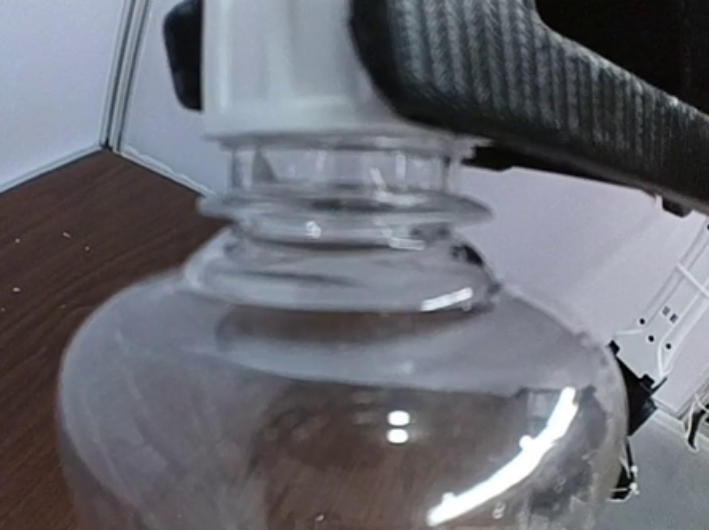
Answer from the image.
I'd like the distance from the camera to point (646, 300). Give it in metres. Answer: 0.683 metres from the camera.
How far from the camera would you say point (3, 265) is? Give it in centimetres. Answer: Looks like 47.6 centimetres.
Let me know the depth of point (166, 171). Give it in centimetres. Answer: About 78.8 centimetres.
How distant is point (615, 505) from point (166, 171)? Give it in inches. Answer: Roughly 30.1 inches.
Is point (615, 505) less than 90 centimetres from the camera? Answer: yes
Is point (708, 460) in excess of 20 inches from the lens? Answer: yes
